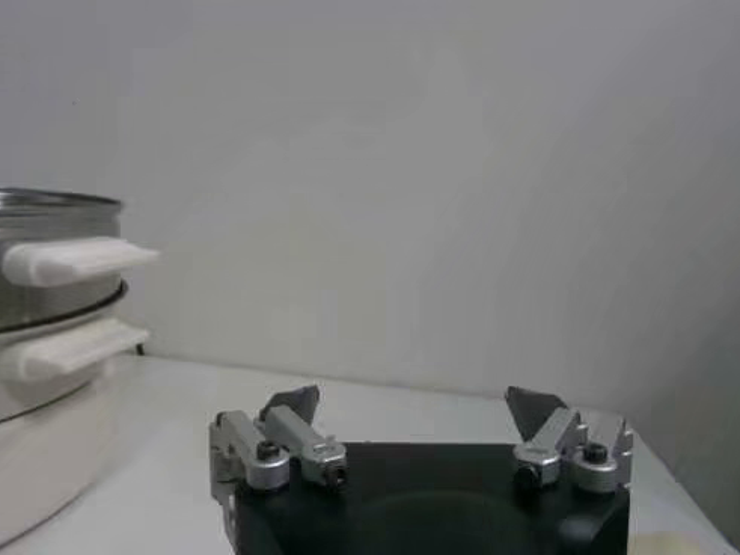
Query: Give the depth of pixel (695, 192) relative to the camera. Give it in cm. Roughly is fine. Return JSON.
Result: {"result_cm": 55}
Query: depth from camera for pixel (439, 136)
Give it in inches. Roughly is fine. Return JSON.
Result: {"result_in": 23}
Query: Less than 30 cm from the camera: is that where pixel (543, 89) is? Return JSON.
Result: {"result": false}
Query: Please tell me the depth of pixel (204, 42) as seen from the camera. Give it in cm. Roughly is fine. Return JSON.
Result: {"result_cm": 61}
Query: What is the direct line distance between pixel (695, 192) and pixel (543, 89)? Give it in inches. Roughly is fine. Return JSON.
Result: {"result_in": 8}
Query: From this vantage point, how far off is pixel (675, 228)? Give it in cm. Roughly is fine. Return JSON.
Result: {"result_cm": 56}
